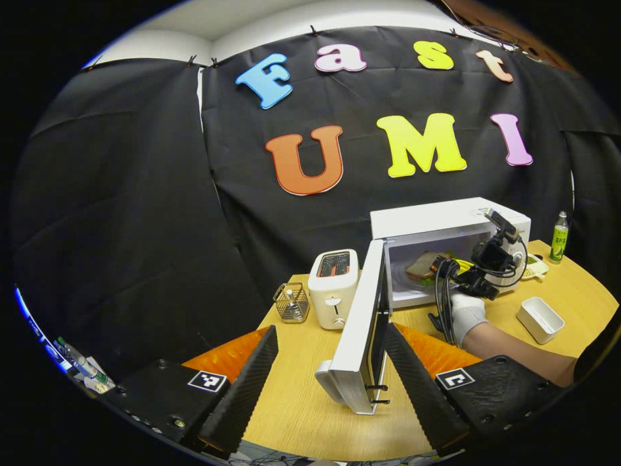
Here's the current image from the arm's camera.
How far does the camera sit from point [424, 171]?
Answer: 71.9 cm
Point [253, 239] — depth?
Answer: 88.0 cm
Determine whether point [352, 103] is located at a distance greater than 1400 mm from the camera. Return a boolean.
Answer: False
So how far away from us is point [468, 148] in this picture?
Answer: 63.9 cm
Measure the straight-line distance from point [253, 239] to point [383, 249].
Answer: 60.9 cm
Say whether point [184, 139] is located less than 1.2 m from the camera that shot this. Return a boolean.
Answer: True
